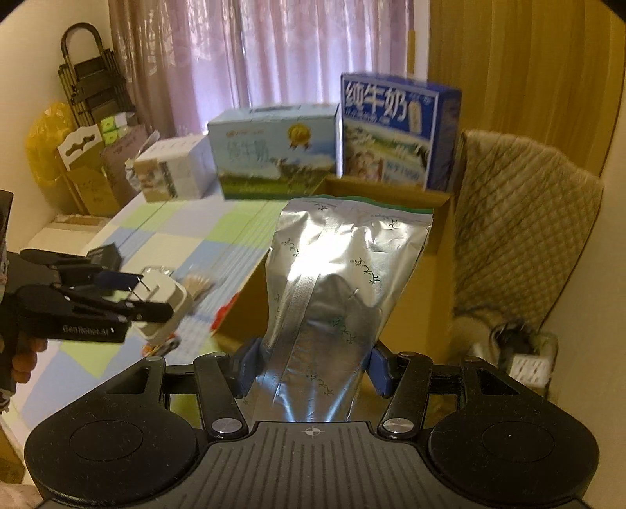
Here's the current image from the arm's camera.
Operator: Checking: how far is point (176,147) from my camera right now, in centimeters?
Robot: The range from the camera to point (176,147) is 63.9 centimeters.
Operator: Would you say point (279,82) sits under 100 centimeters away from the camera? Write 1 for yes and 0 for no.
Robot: 0
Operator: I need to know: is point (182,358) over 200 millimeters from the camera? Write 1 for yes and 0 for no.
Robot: 1
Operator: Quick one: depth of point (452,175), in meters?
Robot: Point (452,175) is at a depth of 0.560 meters.
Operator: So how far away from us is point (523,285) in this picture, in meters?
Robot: Point (523,285) has a depth from the camera of 0.643 meters.
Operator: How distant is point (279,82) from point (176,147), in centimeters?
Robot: Point (279,82) lies at a distance from point (176,147) of about 95.0 centimeters.
